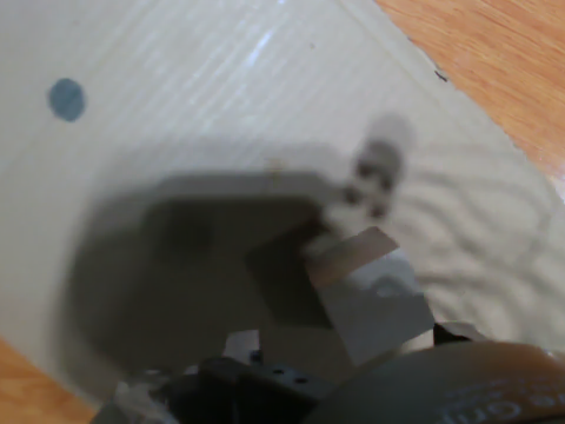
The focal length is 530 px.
Report the depth value at the surface at (344, 292). I need it in inches.
About 10.7 in from the camera.
What distance separates the surface at (344, 292) from the surface at (351, 369) in inches?
Best guess: 3.5 in.
Need the farther of the surface at (351, 369) and the block @ (340, 293) from the camera.
The surface at (351, 369) is more distant.
What's the range from the camera to the surface at (524, 104) in inches?
Its depth is about 12.9 in.
What distance separates the surface at (125, 194) from the camera in inches?
Depth: 12.0 in.
dist the block @ (340, 293) to the surface at (524, 104) in inches?
6.5 in
Depth of the surface at (519, 230) from the viewer in inches?
The surface at (519, 230) sits about 13.3 in away.
How far away does the surface at (247, 289) sit from the point where this was shot in inches?
I'd estimate 12.7 in.
